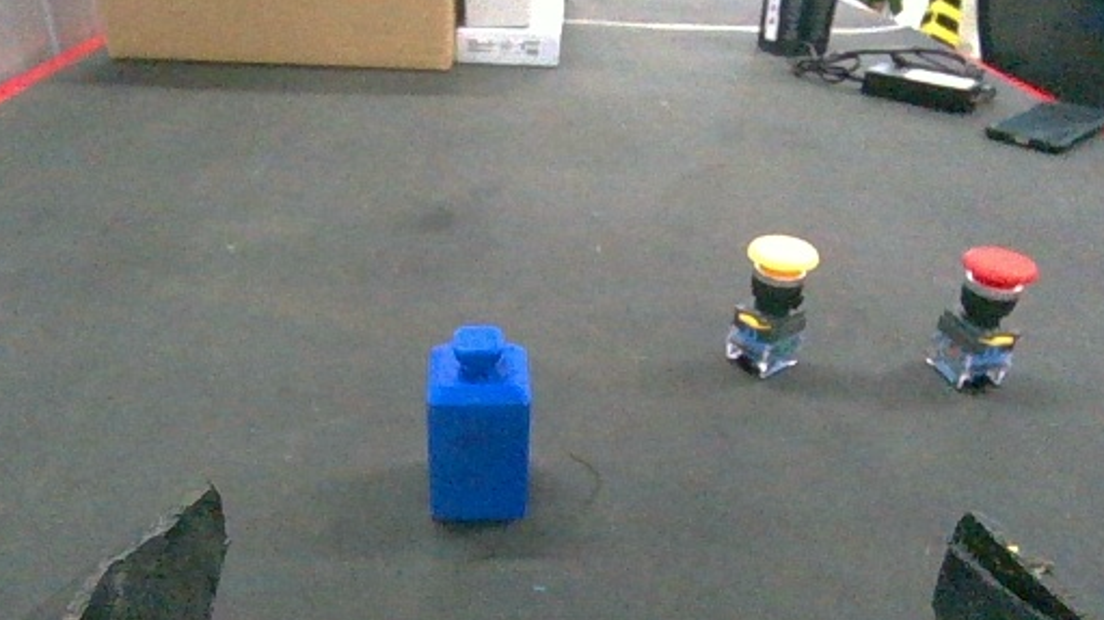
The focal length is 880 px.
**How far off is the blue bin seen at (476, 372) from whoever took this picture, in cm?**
Looks like 39.3 cm.

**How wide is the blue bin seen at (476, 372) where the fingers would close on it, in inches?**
Around 1.7 in, I'd say.

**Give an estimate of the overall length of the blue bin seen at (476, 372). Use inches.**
About 3.7 in, I think.

